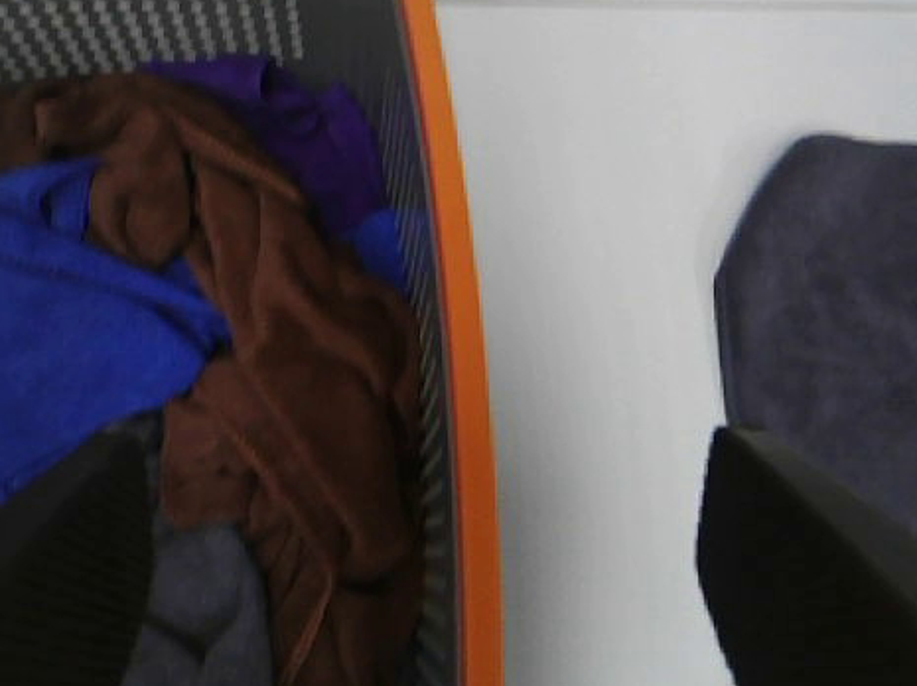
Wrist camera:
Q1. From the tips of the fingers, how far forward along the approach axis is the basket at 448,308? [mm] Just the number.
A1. 149

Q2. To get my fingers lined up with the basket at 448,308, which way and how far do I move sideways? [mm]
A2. 10 right

